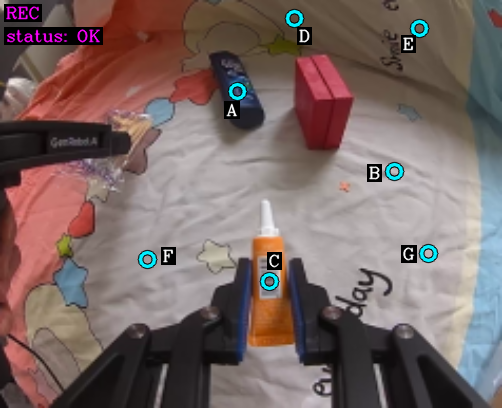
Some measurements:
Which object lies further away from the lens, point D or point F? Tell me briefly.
Farther: point D
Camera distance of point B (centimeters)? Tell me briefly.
Around 21.3 cm.
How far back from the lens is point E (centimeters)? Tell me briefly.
Maybe 18.4 cm.
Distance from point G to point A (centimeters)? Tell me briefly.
Straight line: 25.2 cm.
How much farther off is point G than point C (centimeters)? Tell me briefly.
Just about 7.1 cm.
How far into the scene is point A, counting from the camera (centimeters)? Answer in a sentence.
The depth is 23.9 cm.
